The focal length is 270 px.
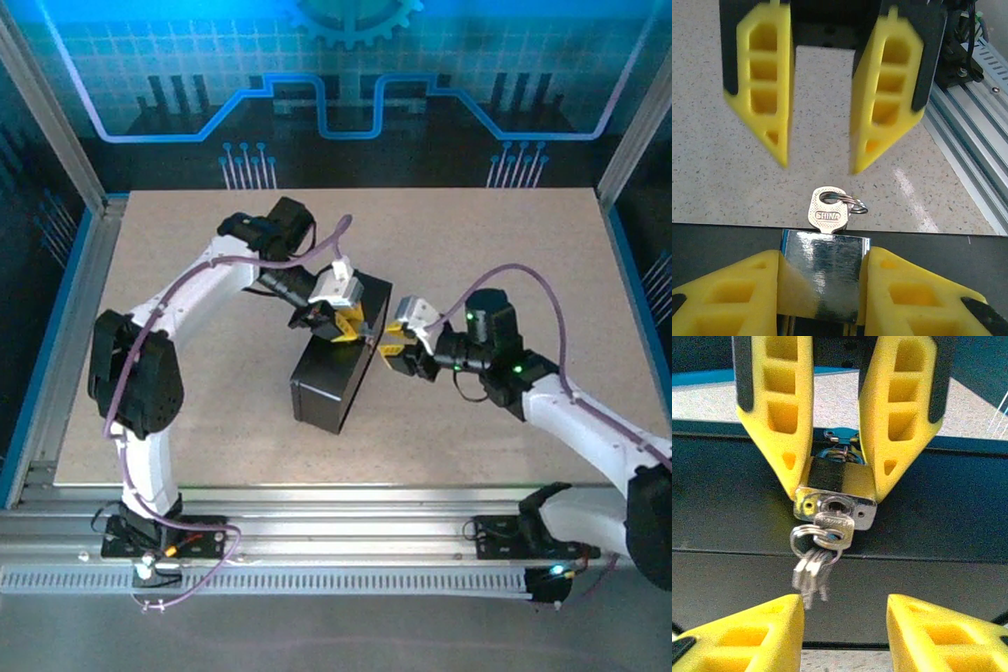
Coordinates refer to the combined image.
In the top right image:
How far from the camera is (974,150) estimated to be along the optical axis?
35.4 cm

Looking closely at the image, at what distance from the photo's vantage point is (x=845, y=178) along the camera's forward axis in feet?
1.059

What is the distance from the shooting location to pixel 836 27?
5.53 inches

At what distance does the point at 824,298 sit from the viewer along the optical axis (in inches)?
3.21

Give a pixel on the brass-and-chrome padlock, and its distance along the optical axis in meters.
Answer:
(824, 269), 0.085 meters

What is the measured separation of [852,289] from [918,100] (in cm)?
7.4

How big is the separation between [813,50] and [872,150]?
1.182 ft

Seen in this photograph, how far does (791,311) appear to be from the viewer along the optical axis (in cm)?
8.0

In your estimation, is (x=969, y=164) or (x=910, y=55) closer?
(x=910, y=55)

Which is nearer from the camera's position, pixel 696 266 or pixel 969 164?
pixel 696 266

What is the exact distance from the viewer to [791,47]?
11.4cm

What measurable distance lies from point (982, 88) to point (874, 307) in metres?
0.419

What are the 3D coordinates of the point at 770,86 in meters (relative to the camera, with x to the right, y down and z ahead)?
(-0.027, -0.032, 0.104)

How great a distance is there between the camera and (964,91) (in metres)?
0.400

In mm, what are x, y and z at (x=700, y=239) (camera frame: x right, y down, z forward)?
(-57, 29, 107)

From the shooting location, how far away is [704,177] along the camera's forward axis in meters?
0.310

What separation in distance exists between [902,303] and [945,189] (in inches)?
10.72
